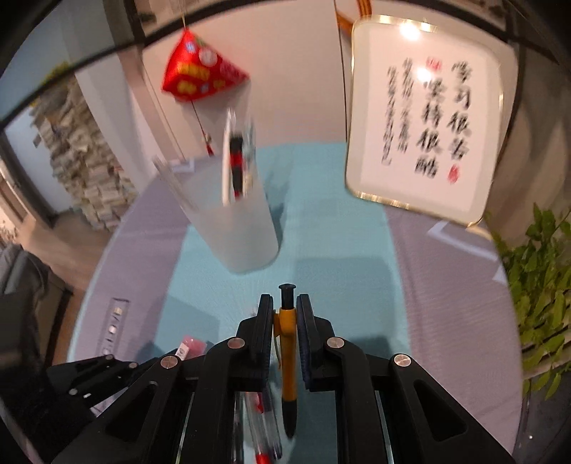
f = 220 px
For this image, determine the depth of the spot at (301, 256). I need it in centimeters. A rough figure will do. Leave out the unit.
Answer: 23
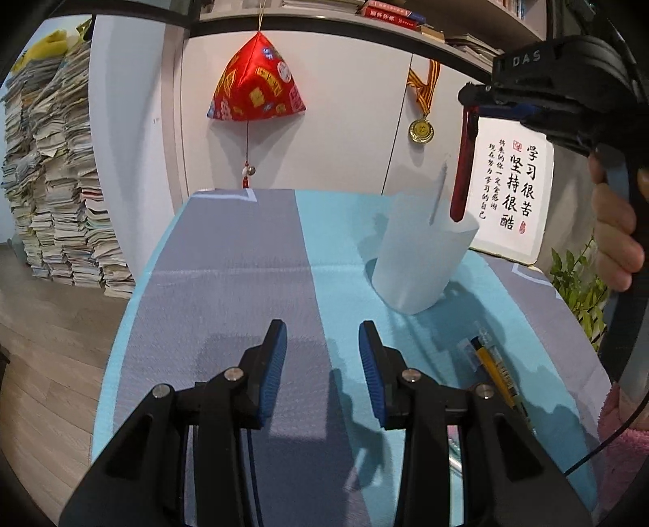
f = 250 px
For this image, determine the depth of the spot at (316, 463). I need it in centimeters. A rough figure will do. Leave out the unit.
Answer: 12
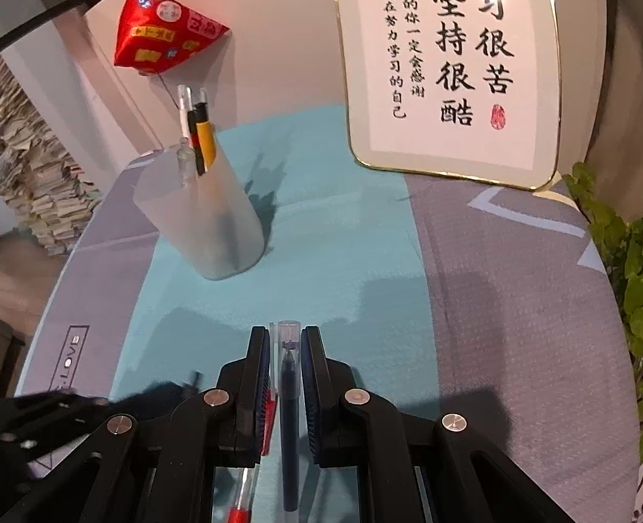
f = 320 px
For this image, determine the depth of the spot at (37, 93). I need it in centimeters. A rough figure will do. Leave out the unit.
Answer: 45
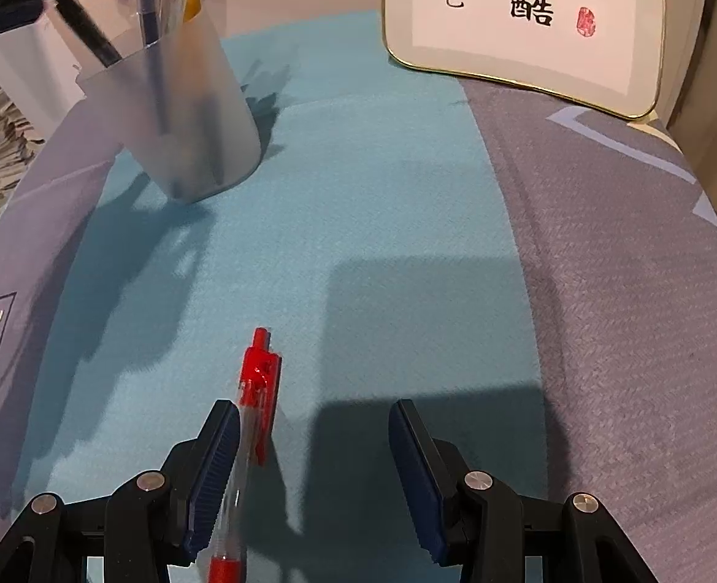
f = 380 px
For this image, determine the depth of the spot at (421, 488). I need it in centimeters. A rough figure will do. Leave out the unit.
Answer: 8
